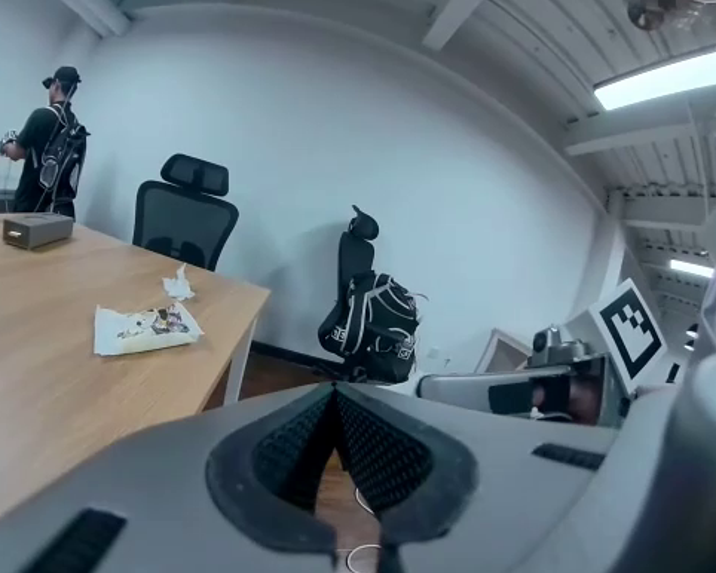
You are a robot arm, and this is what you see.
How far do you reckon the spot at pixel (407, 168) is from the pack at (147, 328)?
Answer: approx 173.4 cm
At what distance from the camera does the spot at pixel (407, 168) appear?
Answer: Roughly 153.4 cm from the viewpoint.
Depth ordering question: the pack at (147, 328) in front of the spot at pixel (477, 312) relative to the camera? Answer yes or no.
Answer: yes
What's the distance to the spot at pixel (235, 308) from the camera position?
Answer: It's 52.4 cm away.
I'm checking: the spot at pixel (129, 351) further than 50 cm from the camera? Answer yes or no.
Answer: no
